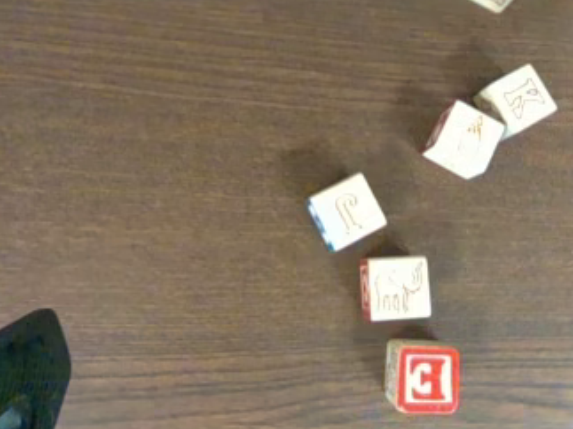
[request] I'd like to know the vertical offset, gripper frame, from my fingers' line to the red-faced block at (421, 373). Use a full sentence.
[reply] In the gripper's frame, the red-faced block at (421, 373) sits relative to its pointing line, up or down, at 15.7 centimeters down.
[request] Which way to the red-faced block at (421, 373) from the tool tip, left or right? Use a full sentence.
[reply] Relative to the end effector, the red-faced block at (421, 373) falls on the right.
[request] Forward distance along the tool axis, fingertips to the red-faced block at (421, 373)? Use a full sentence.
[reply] The along-axis distance from the fingertips to the red-faced block at (421, 373) works out to 13.1 centimeters.
